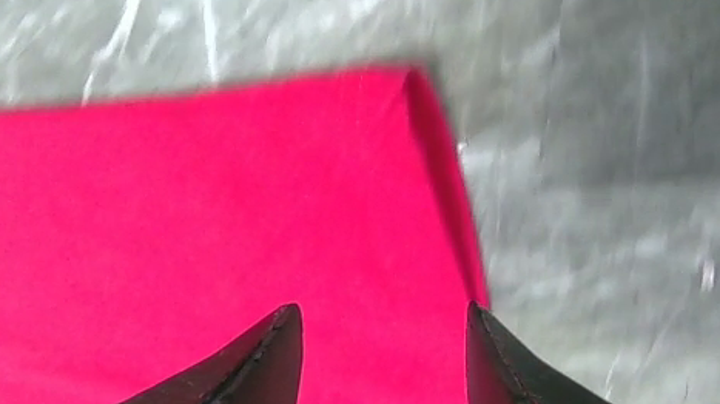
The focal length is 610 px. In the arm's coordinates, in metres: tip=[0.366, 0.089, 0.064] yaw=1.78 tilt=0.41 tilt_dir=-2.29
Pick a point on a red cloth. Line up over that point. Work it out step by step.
Red cloth: pixel (87, 249)
Going straight down, the gripper lands at: (428, 222)
Error right in the image ~ -0.134 m
Error up in the image ~ -0.029 m
Image right, in the arm's axes = (cos(yaw), sin(yaw)) = (cos(1.78), sin(1.78)) = (-0.208, 0.978)
Image up, in the arm's axes = (-sin(yaw), cos(yaw)) = (-0.978, -0.208)
Move = error right * image right + error up * image up = -0.134 * (-0.208, 0.978) + (-0.029) * (-0.978, -0.208) = (0.056, -0.125) m
Target = tip + move = (0.366, 0.089) + (0.056, -0.125) = (0.422, -0.036) m
Distance to move = sqrt(0.056**2 + (-0.125)**2) = 0.137 m
Lined up before moving (within 0.02 m)? 0.137 >= 0.02, so no
